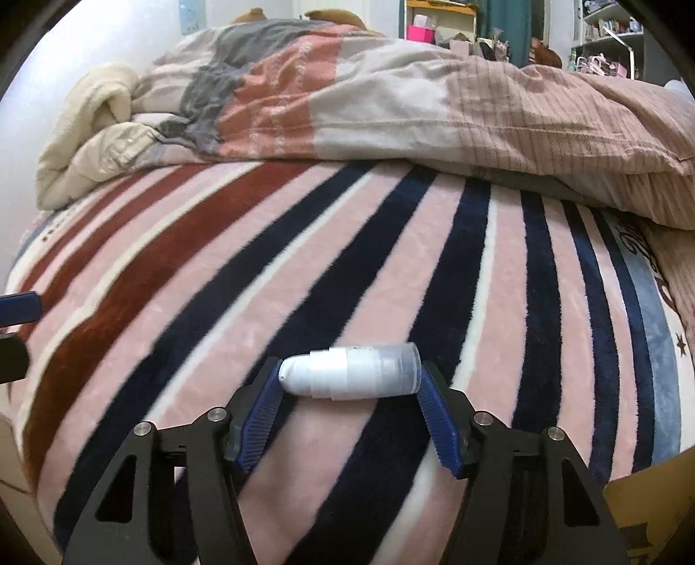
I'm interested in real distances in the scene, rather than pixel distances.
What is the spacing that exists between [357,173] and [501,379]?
24.7 centimetres

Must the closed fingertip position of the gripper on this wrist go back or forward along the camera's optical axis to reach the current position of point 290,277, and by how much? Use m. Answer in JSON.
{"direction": "forward", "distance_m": 0.045}

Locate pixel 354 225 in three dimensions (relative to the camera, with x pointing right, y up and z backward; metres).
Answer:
(0.006, 0.058, -0.211)

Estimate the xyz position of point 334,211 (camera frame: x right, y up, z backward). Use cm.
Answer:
(-1.1, 7.4, -22.4)

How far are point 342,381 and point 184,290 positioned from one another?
13.5 centimetres

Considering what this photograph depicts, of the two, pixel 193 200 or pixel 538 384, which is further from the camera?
pixel 193 200

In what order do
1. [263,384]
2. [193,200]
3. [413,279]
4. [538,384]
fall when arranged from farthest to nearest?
[193,200] > [413,279] > [538,384] > [263,384]

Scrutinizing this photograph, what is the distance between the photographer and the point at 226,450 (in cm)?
6.3

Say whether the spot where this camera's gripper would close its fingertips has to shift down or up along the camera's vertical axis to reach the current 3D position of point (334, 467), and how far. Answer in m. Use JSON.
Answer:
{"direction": "down", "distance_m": 0.041}

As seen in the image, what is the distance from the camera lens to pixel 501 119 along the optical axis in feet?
0.652

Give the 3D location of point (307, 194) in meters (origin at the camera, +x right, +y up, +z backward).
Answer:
(-0.038, 0.098, -0.244)

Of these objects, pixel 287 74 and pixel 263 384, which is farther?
pixel 287 74

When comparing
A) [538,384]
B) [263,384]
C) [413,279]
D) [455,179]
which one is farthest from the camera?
[455,179]

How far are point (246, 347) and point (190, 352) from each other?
1.45 inches

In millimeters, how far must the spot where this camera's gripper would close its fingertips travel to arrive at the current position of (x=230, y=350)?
68

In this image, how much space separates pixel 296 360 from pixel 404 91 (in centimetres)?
29.3

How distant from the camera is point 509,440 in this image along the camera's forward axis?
62mm

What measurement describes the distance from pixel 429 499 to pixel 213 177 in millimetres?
371

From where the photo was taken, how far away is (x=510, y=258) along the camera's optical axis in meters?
0.187

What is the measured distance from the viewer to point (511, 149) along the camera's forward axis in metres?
0.210

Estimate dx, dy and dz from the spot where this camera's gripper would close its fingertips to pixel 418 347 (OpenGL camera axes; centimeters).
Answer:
(3.8, 0.9, -1.1)

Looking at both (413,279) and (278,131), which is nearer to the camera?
(413,279)

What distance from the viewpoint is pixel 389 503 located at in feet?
0.299

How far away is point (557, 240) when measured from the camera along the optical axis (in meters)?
0.206

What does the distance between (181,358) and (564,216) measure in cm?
40.5

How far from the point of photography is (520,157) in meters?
0.210

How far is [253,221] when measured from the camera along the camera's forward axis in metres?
0.216
